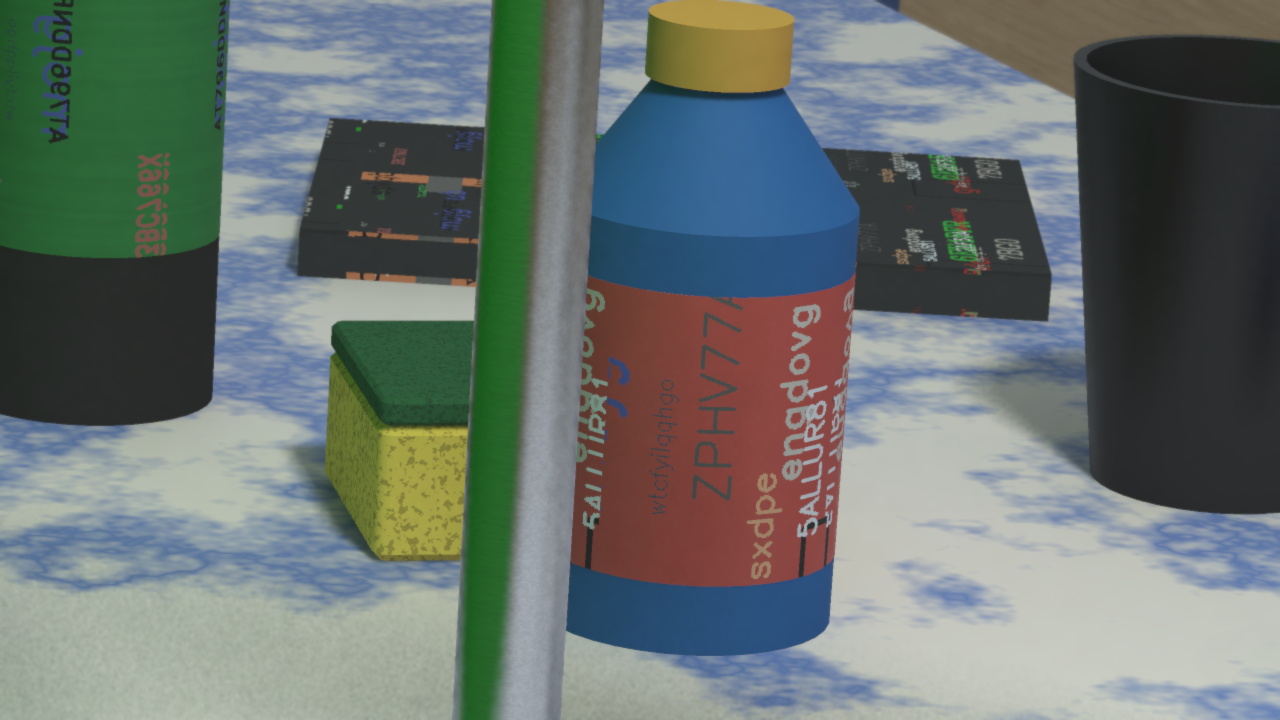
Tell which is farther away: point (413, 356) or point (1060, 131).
point (1060, 131)
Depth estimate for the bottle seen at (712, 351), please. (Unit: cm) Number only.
110.7
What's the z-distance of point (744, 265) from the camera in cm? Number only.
110.3
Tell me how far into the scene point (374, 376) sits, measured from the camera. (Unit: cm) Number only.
117.9
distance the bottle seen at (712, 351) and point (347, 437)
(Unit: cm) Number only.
12.5
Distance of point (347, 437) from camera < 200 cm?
yes
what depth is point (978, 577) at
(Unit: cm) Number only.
118.9
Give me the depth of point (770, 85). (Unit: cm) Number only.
111.4
